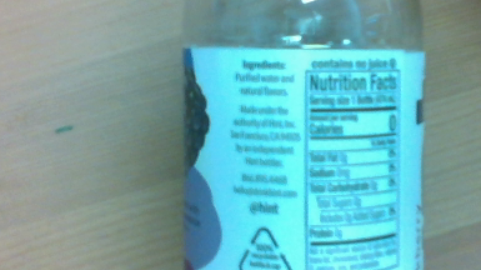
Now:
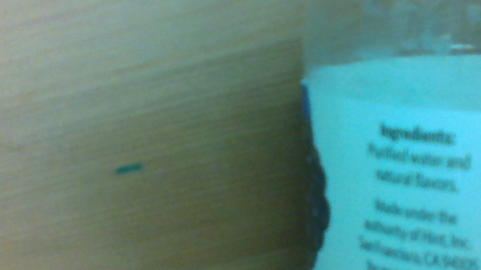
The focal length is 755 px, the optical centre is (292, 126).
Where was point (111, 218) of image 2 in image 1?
[53, 163]
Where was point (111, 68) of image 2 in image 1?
[49, 63]
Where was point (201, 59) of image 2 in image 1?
[109, 54]
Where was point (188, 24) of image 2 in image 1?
[99, 32]
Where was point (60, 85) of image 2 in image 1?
[16, 76]
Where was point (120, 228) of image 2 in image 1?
[60, 170]
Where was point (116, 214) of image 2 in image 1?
[57, 161]
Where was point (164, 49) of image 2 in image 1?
[84, 49]
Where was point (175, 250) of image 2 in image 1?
[98, 184]
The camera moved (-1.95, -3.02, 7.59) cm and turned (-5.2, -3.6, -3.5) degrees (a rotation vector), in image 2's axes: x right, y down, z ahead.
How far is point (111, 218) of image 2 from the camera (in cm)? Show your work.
In image 1: (53, 163)
Lens distortion: small
Without the rotation = (53, 163) rotated by (5.2, 3.6, 3.5) degrees = (104, 81)
Parallax in y = 81 - 218 = -137 px
Pixels from centre = 81 - 126 = -45 px
Depth = (focal length * move down - pixels from centre * move ahead) / parallax = (755 * (-3.02) - (-45) * 7.59) / (-137) = (-2280.1 - (-341.55)) / (-137) = -1938.55 / (-137) = 14.2 cm
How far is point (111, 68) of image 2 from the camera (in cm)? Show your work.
In image 1: (49, 63)
Lens distortion: small
Without the rotation = (49, 63) rotated by (5.2, 3.6, 3.5) degrees = (104, -18)
Parallax in y = -18 - 68 = -86 px
Pixels from centre = -18 - 126 = -144 px
Depth = (focal length * move down - pixels from centre * move ahead) / parallax = (755 * (-3.02) - (-144) * 7.59) / (-86) = (-2280.1 - (-1092.96)) / (-86) = -1187.14 / (-86) = 13.8 cm
